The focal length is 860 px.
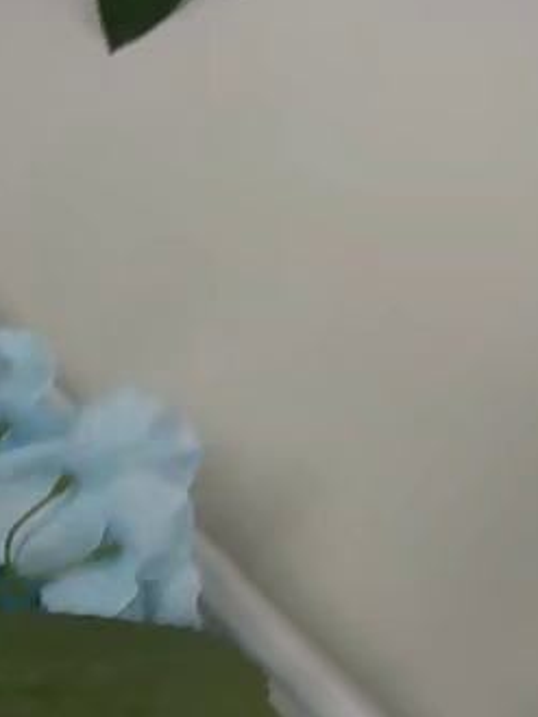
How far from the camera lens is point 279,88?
38.5cm

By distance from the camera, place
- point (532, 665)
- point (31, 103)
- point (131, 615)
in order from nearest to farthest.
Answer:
point (131, 615)
point (532, 665)
point (31, 103)

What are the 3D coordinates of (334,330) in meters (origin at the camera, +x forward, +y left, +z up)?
(0.360, -0.028, 0.011)

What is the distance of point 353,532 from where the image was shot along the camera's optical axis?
33.9 cm

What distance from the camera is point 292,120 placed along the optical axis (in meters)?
0.382

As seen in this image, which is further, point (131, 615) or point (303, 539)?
point (303, 539)

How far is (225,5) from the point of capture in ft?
1.290

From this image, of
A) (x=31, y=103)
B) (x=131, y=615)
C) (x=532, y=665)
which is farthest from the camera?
(x=31, y=103)

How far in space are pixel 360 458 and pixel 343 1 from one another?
8.21 inches

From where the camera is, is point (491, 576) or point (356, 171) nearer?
point (491, 576)

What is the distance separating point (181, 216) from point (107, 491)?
0.150 metres

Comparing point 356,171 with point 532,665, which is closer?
point 532,665

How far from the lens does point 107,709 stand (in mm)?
238

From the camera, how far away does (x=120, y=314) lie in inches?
13.92

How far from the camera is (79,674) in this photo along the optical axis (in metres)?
0.236

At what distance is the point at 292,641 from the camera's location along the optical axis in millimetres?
289

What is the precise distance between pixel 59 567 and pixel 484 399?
19.4cm

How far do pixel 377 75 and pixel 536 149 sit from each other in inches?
3.11

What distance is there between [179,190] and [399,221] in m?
0.094

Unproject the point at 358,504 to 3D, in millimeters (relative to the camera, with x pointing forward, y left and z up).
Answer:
(342, -36, -60)

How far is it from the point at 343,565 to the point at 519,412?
10.0cm

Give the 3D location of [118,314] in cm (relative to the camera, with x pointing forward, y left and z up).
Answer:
(35.4, 6.0, 1.7)

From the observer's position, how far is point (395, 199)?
14.85 inches
